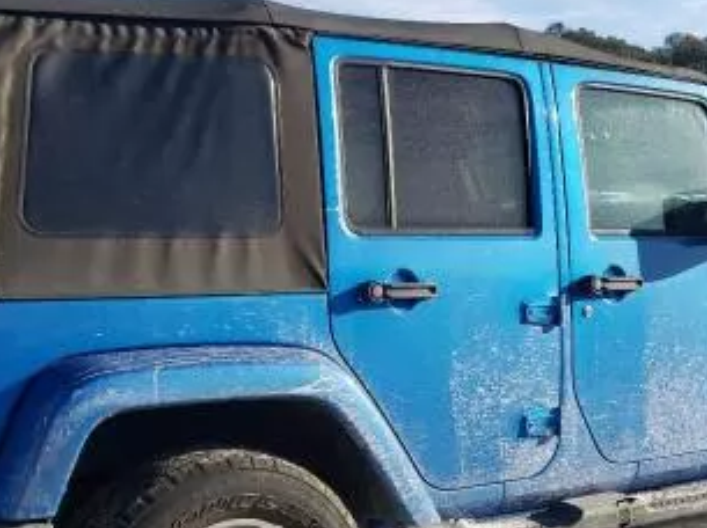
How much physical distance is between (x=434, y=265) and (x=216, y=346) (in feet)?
2.58

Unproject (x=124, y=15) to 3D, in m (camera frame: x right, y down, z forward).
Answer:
(-0.62, -0.67, 3.30)

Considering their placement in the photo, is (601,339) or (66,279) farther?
(601,339)

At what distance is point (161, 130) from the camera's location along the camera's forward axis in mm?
3302

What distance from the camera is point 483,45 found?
396 centimetres

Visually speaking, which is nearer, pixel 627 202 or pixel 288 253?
pixel 288 253

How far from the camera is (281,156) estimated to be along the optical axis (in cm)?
347

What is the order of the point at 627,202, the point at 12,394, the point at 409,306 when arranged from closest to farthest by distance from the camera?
1. the point at 12,394
2. the point at 409,306
3. the point at 627,202

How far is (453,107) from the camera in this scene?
388 centimetres

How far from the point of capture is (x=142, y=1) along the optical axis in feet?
11.2

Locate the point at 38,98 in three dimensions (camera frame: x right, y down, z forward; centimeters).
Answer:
(-82, -43, 316)

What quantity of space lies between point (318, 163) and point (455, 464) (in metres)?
1.04

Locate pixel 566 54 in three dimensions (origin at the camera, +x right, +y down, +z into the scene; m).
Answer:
(0.74, -0.72, 4.19)

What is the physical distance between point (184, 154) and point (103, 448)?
0.85 m

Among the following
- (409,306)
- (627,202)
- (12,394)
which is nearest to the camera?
(12,394)

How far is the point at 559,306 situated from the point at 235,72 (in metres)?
1.32

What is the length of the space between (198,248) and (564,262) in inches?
51.8

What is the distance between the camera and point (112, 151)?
3.23 meters

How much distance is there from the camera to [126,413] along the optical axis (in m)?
3.09

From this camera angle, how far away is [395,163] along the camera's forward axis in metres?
3.70

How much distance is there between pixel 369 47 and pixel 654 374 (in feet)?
5.02

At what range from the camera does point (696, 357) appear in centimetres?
429

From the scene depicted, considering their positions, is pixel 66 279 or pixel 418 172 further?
pixel 418 172
